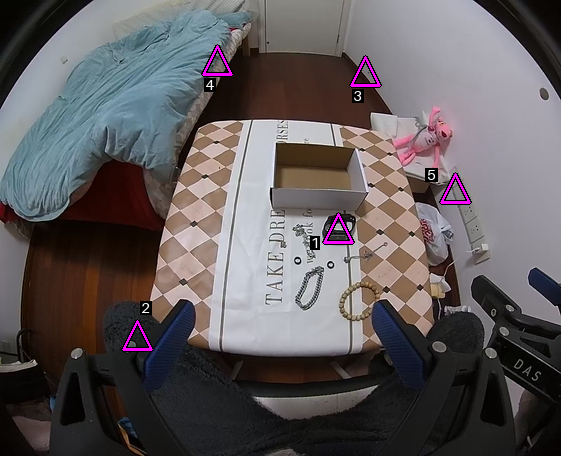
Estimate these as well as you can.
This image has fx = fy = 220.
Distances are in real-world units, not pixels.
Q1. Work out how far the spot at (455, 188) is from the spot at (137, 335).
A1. 118.5 cm

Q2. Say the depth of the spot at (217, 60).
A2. 72.2 cm

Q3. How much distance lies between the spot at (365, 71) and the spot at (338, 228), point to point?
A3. 185.7 cm

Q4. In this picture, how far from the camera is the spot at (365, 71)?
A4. 137.6 cm

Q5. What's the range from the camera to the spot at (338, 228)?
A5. 41.5 cm

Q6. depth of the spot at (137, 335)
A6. 27.1 cm

